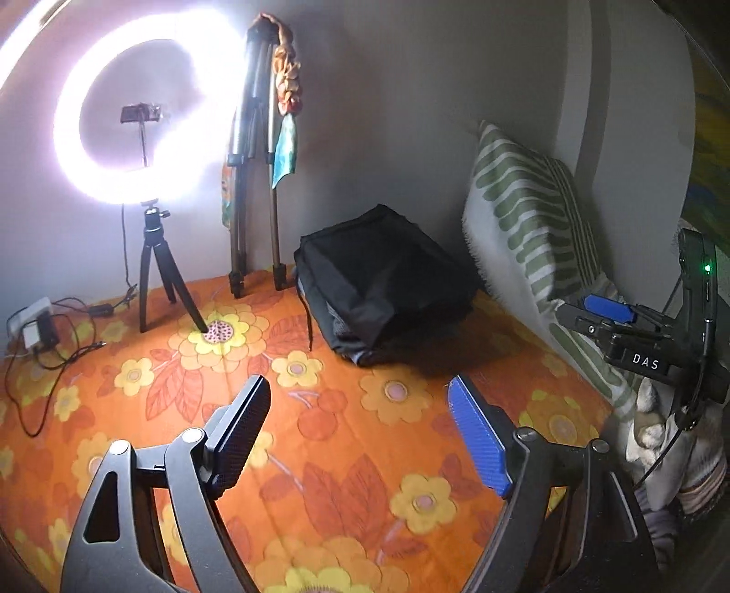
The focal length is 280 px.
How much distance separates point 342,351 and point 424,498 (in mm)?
223

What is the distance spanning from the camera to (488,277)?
26.15 inches

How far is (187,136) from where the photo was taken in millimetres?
338

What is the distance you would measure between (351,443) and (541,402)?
0.317 metres

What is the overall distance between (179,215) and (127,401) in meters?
0.336

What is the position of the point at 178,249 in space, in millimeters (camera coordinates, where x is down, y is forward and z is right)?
(-101, 461, -358)

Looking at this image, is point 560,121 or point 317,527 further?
point 560,121

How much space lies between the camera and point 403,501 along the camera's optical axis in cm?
23.8

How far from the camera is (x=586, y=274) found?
725mm

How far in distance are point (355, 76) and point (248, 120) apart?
0.250 m

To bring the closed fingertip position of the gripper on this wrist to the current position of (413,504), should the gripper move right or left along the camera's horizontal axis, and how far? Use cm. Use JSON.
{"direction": "right", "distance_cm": 5.5}

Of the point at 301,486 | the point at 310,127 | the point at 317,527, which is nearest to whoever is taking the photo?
the point at 317,527

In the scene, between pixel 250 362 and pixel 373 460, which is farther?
pixel 250 362

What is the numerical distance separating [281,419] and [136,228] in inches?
16.61

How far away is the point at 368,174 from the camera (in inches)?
22.79

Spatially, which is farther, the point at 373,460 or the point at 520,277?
the point at 520,277

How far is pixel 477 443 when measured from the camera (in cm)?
8.2

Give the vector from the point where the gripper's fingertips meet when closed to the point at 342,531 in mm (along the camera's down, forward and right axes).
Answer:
(187, 73, -17)

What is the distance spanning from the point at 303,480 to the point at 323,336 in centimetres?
21.3

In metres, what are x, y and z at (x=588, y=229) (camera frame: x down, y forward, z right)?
(-0.267, 0.769, 0.847)

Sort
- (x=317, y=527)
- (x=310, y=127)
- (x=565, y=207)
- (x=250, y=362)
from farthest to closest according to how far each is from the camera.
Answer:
(x=565, y=207) → (x=310, y=127) → (x=250, y=362) → (x=317, y=527)

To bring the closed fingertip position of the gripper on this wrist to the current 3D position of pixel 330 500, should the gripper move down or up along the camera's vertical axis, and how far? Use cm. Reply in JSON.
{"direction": "down", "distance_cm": 16.6}

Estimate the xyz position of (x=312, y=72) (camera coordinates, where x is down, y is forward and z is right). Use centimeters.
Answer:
(-43.1, 39.4, -9.1)

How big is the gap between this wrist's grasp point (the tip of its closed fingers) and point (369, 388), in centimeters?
25.1

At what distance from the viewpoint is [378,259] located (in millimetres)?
444

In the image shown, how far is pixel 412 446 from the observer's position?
0.299 meters

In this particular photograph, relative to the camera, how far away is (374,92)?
0.467 m
